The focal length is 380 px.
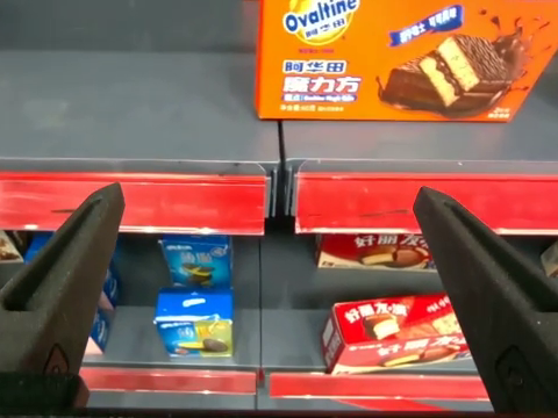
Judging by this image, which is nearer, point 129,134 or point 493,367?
point 493,367

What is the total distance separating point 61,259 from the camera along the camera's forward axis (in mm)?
85

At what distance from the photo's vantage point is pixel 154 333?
1.838ft

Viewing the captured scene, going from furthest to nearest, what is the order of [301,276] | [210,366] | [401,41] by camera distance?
[301,276] > [210,366] > [401,41]

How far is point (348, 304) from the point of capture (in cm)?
51.2

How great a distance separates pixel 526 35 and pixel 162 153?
22.2 cm

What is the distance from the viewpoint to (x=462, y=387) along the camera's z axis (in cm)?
58.4

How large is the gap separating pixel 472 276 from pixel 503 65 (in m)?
0.19

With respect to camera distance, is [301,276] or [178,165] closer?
[178,165]

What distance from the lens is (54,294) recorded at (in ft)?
0.25

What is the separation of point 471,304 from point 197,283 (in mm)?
531

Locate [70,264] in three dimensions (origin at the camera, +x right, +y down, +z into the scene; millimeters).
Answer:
(-48, 13, 84)

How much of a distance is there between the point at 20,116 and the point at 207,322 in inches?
12.04

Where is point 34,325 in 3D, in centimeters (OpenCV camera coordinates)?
(-4.7, 2.2, 6.8)

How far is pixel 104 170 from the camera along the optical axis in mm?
233

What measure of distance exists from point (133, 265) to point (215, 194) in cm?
45.5

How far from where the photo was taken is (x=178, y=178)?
0.23m

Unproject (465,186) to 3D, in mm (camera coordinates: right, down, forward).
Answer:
(112, -14, 241)

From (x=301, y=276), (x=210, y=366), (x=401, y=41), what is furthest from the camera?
(x=301, y=276)

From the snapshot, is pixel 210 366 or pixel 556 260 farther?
pixel 556 260

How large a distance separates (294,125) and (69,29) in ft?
0.82

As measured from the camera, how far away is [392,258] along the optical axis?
64.6 cm

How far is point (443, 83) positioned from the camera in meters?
0.24
